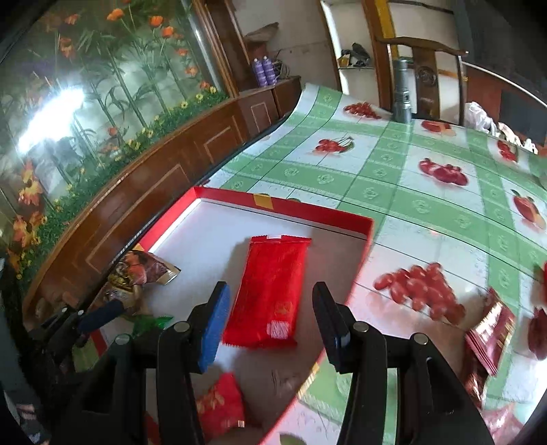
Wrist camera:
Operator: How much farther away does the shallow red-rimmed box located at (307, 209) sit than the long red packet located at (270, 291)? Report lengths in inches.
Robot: 1.7 inches
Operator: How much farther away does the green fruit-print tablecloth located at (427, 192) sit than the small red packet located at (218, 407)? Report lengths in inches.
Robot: 4.4 inches
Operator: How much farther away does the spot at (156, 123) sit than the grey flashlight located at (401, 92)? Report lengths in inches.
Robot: 21.2 inches
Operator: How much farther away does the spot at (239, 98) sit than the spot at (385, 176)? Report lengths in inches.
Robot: 34.0 inches
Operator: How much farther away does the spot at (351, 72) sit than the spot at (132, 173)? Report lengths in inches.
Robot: 8.1 inches
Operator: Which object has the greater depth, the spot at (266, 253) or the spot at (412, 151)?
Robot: the spot at (412, 151)
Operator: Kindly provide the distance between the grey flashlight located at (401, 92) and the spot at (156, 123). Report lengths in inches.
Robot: 41.0 inches
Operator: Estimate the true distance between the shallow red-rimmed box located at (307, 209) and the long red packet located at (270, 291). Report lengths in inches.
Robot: 3.5 inches
